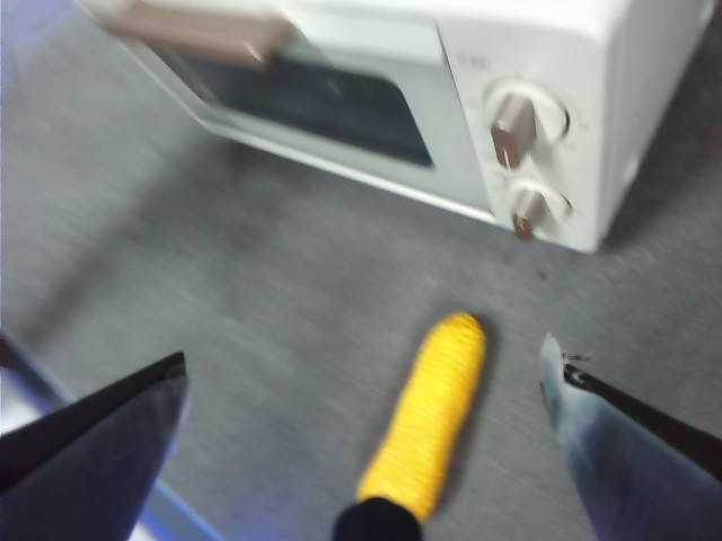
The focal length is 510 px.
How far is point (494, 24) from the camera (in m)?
0.175
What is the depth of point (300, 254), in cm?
40.4
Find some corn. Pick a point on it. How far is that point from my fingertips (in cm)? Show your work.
Where the fingertips would meet: at (369, 366), depth ≈ 13.4 cm
Corn: at (434, 411), depth ≈ 30.4 cm
Forward = object depth - fingertip depth = 30.4 - 13.4 = 17.0 cm
Right of the fingertips ≈ 3.9 cm
Down from the fingertips ≈ 6.0 cm
Straight-line distance = sqrt(forward^2 + right^2 + down^2) = sqrt(17.0^2 + 3.9^2 + 6.0^2) = 18.4 cm
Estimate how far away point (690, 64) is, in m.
0.357
